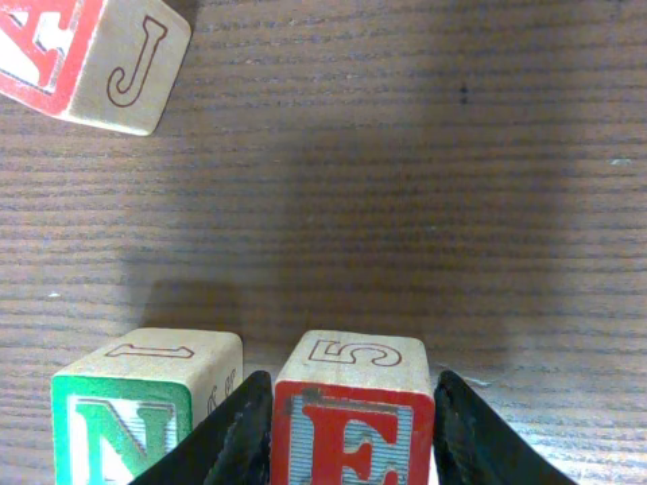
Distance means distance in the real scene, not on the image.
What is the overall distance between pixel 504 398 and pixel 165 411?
0.078m

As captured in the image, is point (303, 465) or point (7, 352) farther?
point (7, 352)

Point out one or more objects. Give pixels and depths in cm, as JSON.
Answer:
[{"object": "cube", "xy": [42, 55], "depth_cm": 8.1}, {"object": "table", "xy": [453, 202], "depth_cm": 10.2}]

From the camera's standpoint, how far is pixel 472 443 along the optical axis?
66mm

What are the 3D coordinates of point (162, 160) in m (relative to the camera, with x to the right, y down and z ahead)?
(-0.040, -0.020, 0.112)

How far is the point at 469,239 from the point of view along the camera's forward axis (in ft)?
0.336

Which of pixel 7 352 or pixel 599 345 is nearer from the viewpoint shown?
pixel 599 345

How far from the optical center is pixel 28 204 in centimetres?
11.9

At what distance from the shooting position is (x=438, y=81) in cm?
9.9

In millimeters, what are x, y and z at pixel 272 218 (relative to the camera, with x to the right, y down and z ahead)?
(-12, -6, 109)

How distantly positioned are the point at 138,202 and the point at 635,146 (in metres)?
0.120

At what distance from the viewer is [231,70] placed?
10.7cm

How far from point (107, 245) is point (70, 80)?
0.048m

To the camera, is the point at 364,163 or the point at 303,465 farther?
the point at 364,163

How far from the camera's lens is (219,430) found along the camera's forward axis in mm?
72

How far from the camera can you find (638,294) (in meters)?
0.098

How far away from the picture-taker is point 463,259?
10.3cm

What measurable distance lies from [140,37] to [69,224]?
0.055 meters
